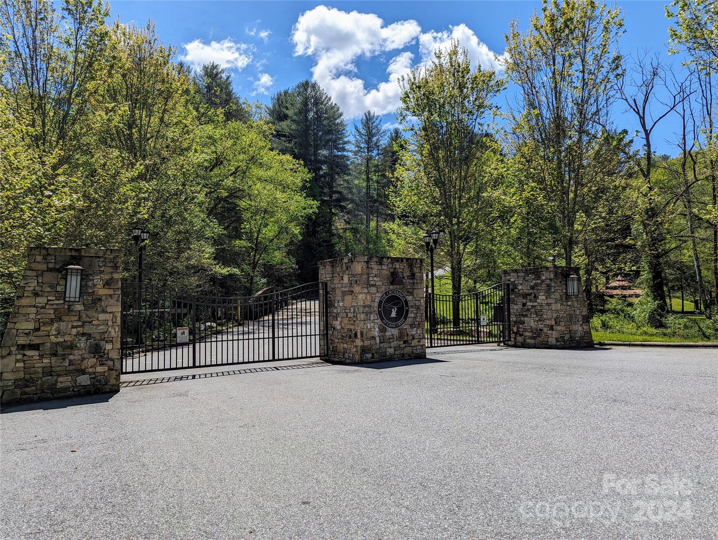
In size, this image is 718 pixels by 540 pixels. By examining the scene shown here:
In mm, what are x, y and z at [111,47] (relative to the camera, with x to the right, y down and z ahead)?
(-8605, -7724, 12742)

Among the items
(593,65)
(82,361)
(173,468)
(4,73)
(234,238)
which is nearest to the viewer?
(173,468)

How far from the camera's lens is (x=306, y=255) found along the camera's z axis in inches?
1366

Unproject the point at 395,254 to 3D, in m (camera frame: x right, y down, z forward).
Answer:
(2.37, -0.99, 23.67)

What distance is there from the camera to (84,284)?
21.7 feet

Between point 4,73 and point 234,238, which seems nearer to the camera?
point 4,73

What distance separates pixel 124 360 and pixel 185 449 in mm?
7716

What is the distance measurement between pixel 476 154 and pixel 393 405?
50.6ft

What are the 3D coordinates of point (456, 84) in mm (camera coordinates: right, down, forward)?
(4595, -8751, 17250)

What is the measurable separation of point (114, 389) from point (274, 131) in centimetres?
2472

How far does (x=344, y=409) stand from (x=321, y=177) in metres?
36.5

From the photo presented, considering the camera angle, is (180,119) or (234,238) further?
(234,238)

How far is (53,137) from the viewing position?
11867 millimetres

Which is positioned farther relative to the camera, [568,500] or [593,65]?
[593,65]

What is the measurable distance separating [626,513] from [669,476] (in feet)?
2.86

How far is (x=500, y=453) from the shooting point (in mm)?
3707

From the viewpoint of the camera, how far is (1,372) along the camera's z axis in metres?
5.97

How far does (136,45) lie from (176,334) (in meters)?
13.6

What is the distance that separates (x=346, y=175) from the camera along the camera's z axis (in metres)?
42.5

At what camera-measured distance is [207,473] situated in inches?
135

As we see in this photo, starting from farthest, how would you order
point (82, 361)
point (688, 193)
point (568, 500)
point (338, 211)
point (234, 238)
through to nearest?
point (338, 211)
point (234, 238)
point (688, 193)
point (82, 361)
point (568, 500)

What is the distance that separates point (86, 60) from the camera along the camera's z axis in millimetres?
12031

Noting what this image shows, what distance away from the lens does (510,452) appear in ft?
12.2
